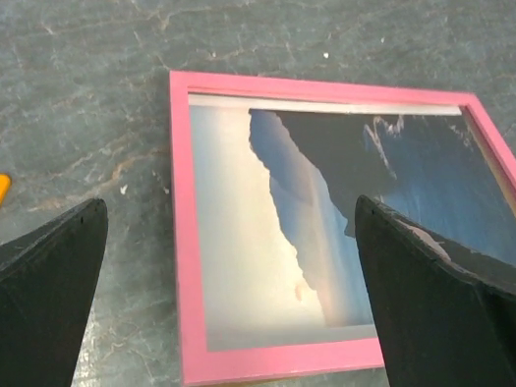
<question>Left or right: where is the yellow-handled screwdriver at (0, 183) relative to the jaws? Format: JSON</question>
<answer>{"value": "left"}</answer>
